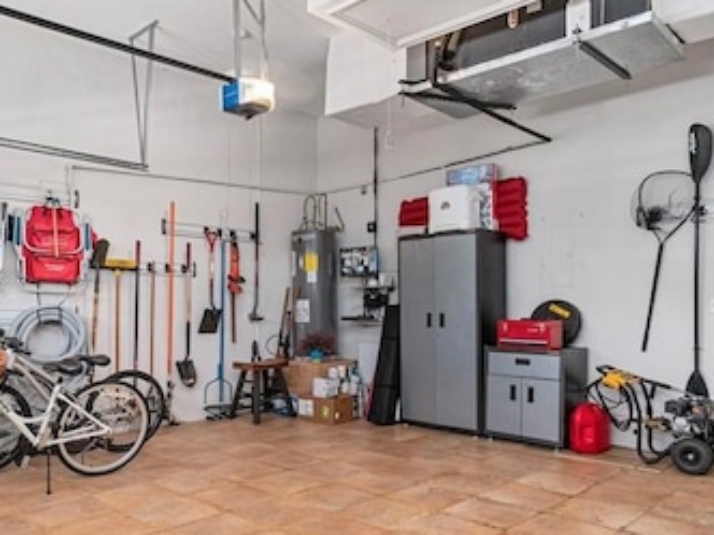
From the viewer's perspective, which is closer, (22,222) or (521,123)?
(22,222)

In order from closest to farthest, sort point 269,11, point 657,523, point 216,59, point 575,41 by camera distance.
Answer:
point 657,523, point 575,41, point 269,11, point 216,59

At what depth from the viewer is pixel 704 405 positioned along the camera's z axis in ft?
16.2

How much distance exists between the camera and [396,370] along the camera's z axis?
6.77 m

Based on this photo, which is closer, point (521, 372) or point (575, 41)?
point (575, 41)

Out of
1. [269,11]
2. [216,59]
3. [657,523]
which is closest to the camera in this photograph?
[657,523]

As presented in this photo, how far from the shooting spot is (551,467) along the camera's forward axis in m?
4.86

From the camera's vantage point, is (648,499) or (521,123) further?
(521,123)

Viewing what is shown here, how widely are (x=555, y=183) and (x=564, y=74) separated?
147 cm

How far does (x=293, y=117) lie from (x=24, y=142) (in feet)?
11.7

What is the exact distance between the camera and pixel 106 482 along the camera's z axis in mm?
4282

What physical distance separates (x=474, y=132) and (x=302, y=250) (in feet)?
8.18

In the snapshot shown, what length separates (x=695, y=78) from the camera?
5.46 m

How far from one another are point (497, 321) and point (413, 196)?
193cm

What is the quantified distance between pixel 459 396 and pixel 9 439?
407cm

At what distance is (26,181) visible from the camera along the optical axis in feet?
18.3

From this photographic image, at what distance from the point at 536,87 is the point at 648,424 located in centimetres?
289

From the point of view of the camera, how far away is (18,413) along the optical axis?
4.38m

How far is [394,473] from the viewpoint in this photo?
4604 mm

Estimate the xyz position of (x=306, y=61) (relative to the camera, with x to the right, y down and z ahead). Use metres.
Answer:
(-0.55, -2.16, 6.54)

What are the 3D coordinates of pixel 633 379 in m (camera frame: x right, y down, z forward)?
(2.36, 0.97, 5.40)

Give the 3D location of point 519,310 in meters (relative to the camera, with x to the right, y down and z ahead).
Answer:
(1.64, 0.45, 6.39)
